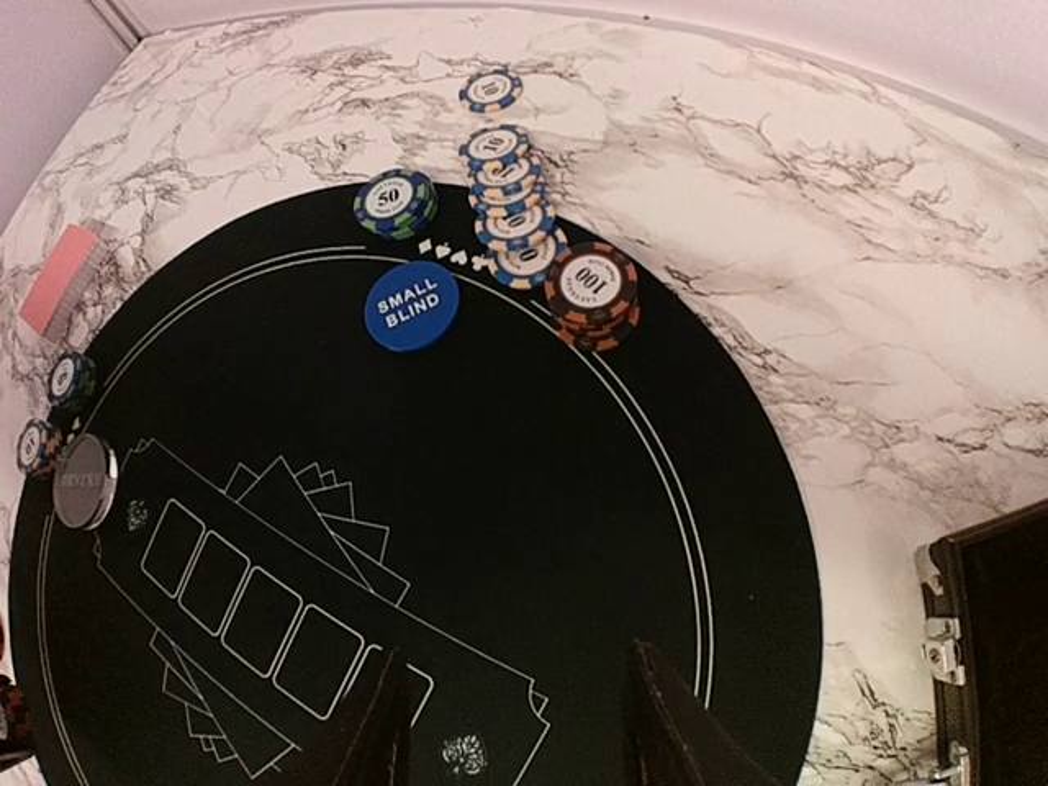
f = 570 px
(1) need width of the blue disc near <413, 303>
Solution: Roughly 48 mm
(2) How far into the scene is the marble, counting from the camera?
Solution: Roughly 243 mm
